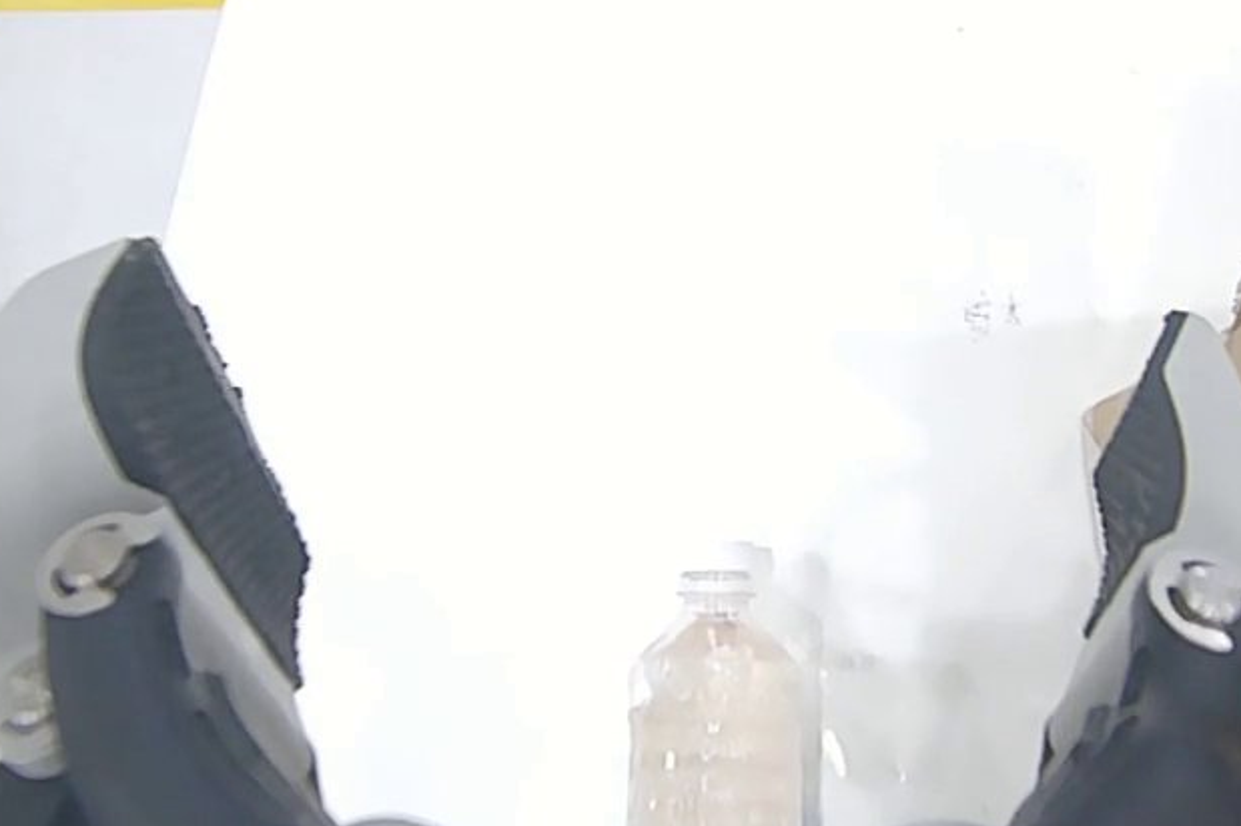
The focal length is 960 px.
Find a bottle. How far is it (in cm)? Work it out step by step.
Position in the image: (720, 718)
Edge pixels: (630, 723), (808, 726)
Size in the image = sqrt((808 - 630)**2 + (726 - 723)**2) = 178 px
Actual size ~ 7.0 cm
Depth = focal length * actual size / size in the image = 960 * 7.0 / 178 = 37.8 cm
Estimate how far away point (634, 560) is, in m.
0.41
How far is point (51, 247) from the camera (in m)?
1.20
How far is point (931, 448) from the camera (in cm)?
40.9
